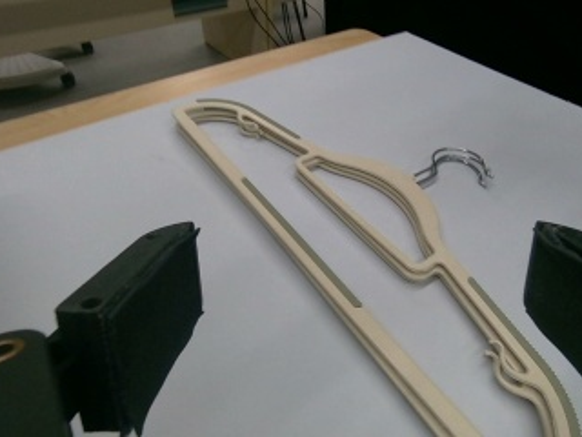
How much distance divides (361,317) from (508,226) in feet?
0.514

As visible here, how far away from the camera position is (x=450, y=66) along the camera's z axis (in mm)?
522

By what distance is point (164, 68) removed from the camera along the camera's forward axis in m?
1.871

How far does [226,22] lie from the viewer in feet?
5.964

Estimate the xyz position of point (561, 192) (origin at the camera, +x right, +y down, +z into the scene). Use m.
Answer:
(0.245, -0.024, 0.338)

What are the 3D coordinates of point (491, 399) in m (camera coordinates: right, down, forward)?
(0.114, 0.103, 0.214)

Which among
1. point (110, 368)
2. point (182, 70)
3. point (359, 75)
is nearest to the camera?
point (110, 368)

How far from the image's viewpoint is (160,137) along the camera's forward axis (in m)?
0.400

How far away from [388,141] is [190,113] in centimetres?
20.5

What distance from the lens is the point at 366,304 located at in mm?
260

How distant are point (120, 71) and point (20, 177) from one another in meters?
1.690

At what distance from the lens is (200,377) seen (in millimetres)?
228

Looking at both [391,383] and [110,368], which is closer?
[110,368]

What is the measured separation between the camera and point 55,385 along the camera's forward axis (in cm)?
5.5

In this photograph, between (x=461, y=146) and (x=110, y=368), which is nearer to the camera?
(x=110, y=368)

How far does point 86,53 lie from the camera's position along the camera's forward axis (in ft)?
6.456

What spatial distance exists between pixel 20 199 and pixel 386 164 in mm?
310
